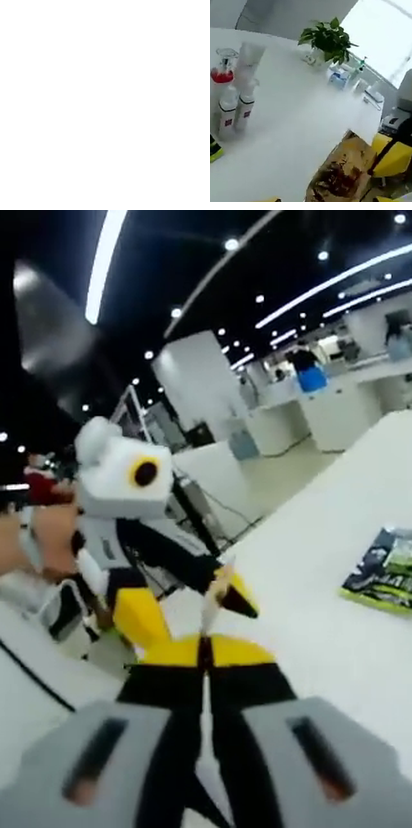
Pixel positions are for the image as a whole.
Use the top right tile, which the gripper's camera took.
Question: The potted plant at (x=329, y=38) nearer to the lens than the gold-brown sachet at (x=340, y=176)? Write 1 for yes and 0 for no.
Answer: 0

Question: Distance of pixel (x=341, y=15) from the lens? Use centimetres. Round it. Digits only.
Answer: 223

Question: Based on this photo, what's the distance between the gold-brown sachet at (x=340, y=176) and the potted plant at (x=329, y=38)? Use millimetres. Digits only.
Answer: 986

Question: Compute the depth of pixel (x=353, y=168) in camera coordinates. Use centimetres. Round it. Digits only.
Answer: 11

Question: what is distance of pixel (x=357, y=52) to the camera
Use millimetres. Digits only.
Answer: 2284

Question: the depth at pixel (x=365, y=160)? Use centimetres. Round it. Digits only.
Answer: 11

